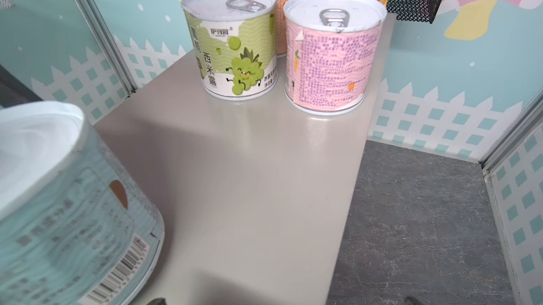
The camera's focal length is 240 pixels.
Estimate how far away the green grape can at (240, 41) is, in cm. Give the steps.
Physical size: about 6.6 cm
Edges: (192, 42), (275, 41)
Apparent size = sqrt((275 - 192)^2 + (42 - 41)^2) = 83 px
Distance = focal length * physical size / apparent size = 240 * 6.6 / 83 = 19.1 cm
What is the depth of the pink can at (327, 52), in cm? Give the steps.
Physical size: about 6.5 cm
Edges: (287, 53), (375, 52)
Apparent size = sqrt((375 - 287)^2 + (53 - 52)^2) = 88 px
Distance = focal length * physical size / apparent size = 240 * 6.5 / 88 = 17.7 cm
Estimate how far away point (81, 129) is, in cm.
8.5
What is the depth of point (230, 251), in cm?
13.0
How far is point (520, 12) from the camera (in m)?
0.44
